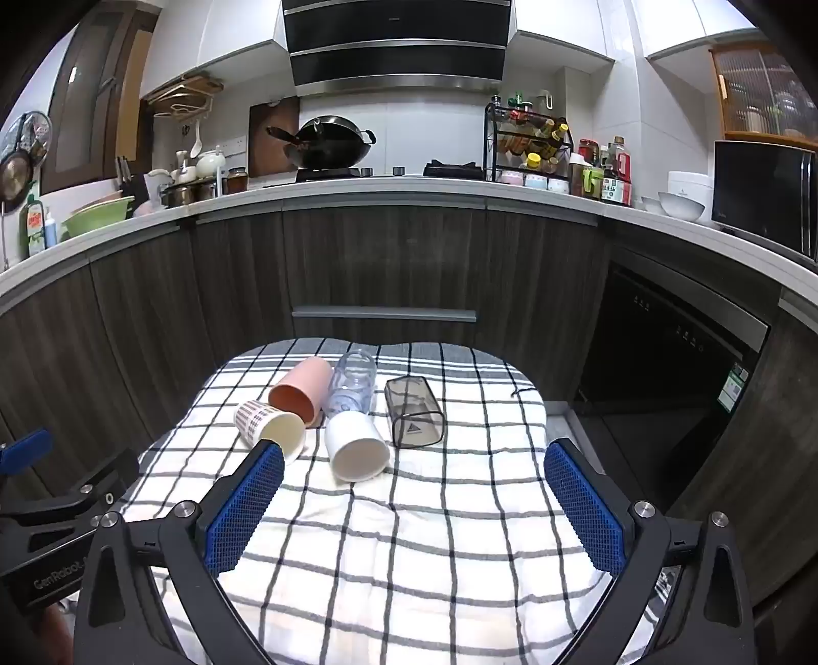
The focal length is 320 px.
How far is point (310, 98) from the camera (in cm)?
105.0
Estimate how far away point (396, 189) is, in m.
0.764
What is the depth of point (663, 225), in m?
0.495
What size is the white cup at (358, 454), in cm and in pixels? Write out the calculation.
Real size ~ 8.4 cm
Edge pixels: (349, 410), (364, 480)
Size in the image = sqrt((364 - 349)**2 + (480 - 410)**2) = 72 px
